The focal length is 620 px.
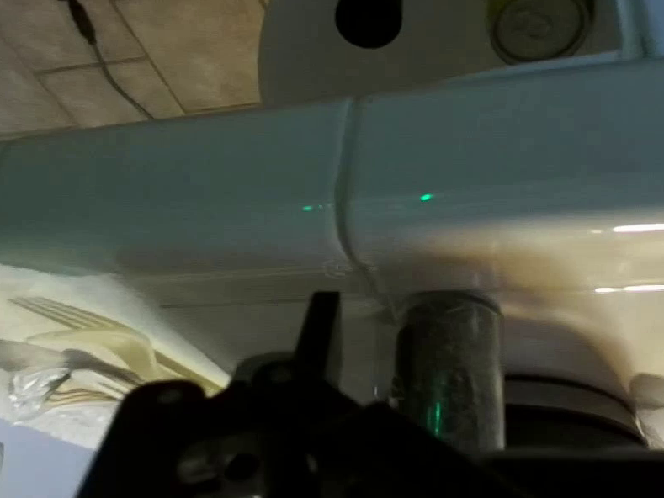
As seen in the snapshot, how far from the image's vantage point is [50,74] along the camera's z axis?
1492 millimetres

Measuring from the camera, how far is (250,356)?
0.994ft

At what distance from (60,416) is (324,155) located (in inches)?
9.73

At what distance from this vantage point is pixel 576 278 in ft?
0.700

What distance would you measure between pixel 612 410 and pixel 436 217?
0.532 ft

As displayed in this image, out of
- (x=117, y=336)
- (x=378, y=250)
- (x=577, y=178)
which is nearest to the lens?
(x=577, y=178)

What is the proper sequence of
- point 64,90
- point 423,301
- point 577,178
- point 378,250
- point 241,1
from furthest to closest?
1. point 64,90
2. point 241,1
3. point 423,301
4. point 378,250
5. point 577,178

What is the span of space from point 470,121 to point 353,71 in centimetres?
26.1

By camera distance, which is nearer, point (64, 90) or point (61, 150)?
point (61, 150)

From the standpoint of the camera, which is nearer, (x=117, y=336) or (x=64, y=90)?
(x=117, y=336)

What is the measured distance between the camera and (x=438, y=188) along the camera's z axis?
0.644ft

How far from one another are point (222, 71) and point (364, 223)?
50.42 inches

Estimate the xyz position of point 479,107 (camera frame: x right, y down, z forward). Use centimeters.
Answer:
(5.1, -4.9, 20.9)

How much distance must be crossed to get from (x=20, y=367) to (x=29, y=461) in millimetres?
2113

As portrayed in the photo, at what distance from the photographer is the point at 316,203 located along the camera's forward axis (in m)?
0.208

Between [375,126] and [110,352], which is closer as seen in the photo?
[375,126]

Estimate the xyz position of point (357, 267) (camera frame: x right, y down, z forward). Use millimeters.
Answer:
(9, 7, 222)

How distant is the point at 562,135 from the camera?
0.194 metres

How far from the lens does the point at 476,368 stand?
223 mm

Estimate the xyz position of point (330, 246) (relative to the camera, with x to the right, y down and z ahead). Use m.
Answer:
(0.000, -0.001, 0.212)

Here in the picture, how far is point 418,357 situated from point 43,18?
1.398 m

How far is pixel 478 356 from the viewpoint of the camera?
22.6 centimetres

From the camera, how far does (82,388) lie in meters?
0.342
